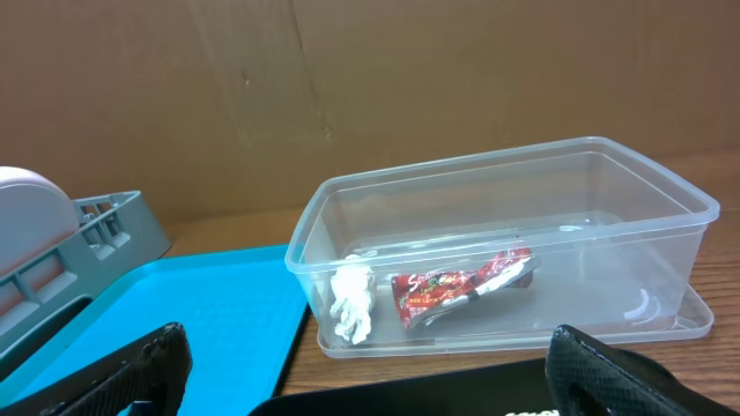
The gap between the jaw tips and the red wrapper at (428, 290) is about 214 millimetres.
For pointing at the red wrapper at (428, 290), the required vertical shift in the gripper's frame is down.
